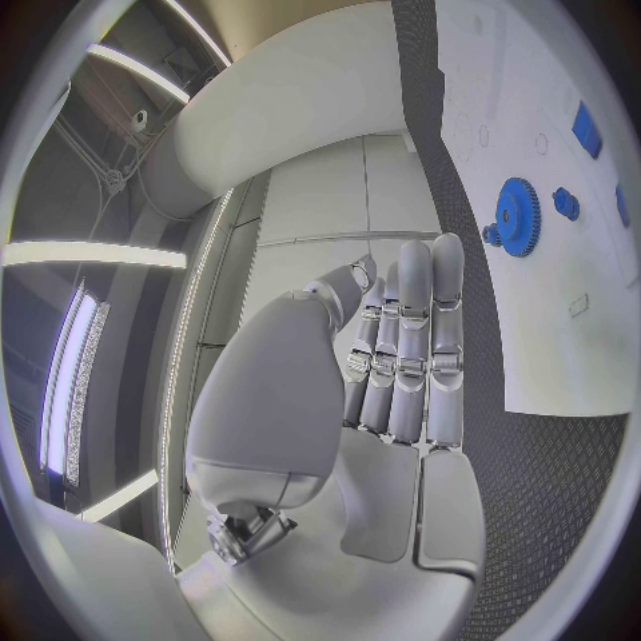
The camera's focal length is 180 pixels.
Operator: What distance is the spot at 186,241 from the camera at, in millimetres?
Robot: 1604
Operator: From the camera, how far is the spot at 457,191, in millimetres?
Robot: 212
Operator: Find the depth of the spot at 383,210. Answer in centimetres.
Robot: 117.7
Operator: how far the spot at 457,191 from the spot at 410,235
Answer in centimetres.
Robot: 95.1
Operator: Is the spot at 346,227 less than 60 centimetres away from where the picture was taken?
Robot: no
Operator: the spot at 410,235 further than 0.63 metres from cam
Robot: yes
